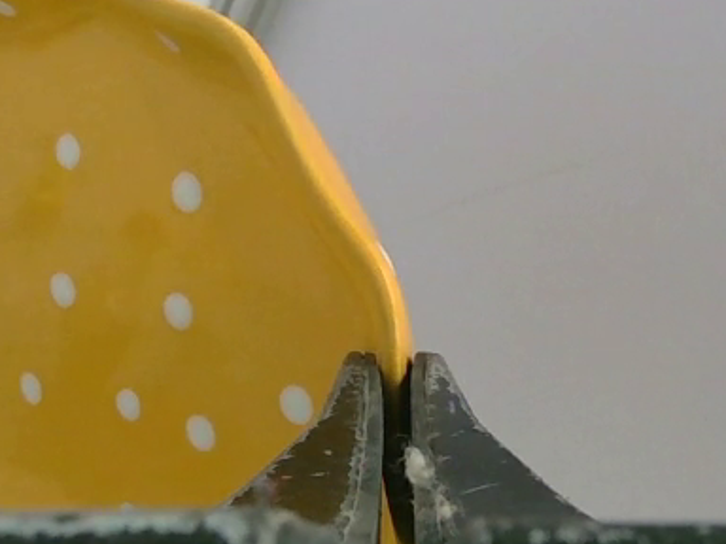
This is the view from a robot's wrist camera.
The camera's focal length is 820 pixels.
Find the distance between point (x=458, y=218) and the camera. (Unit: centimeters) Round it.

47cm

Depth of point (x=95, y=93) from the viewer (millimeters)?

194mm

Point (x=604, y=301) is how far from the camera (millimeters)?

417mm

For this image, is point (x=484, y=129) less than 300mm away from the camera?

no

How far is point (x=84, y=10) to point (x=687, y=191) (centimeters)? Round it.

30cm

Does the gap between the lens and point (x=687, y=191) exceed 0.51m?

no

